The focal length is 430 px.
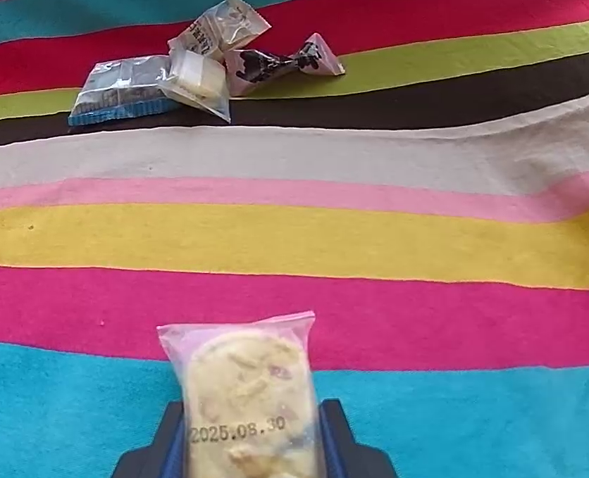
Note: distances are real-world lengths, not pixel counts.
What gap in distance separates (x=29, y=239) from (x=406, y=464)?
0.197m

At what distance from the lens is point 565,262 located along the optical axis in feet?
0.619

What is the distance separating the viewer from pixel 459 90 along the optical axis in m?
0.281

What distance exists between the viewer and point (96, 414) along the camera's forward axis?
0.124 meters

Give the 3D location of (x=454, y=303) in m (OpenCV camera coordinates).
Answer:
(0.067, 0.025, 0.169)

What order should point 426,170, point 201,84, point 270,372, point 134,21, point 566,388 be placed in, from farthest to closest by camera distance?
1. point 134,21
2. point 201,84
3. point 426,170
4. point 566,388
5. point 270,372

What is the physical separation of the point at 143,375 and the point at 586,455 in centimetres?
16.4

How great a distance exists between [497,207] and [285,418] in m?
0.177

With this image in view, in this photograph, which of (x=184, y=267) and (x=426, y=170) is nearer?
(x=184, y=267)

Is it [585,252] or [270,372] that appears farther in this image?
[585,252]

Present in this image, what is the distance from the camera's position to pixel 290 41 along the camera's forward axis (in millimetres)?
328

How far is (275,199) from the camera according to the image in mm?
216

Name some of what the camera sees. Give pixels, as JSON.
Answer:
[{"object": "clear cookie packet", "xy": [248, 436]}]

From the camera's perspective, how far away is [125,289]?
16.7 centimetres

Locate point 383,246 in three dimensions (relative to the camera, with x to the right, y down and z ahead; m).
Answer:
(0.040, 0.003, 0.193)

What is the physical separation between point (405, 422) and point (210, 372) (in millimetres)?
66

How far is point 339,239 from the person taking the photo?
19.6 centimetres

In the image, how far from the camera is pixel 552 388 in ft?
0.449
